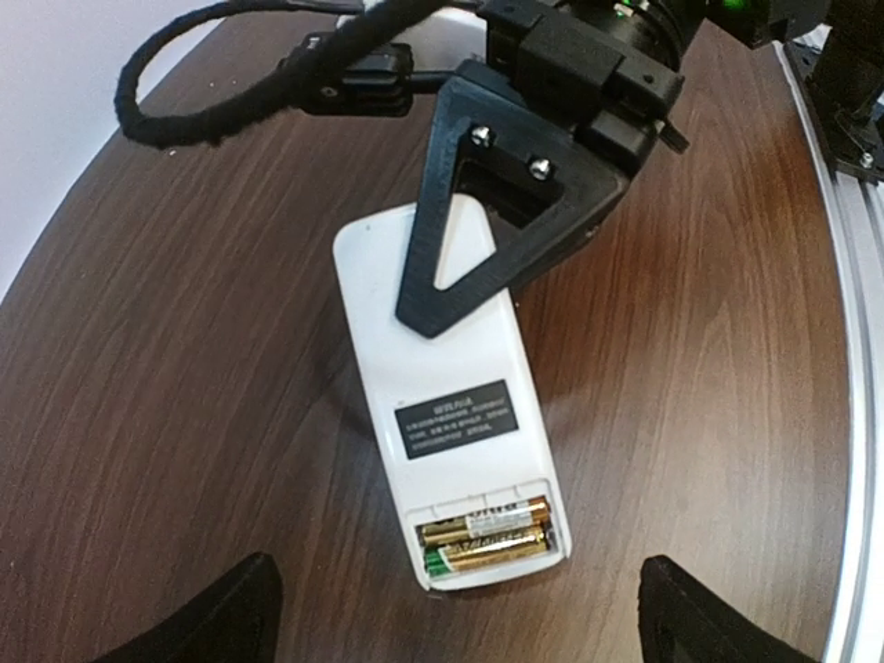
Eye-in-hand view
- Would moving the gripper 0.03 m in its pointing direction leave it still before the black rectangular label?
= Yes
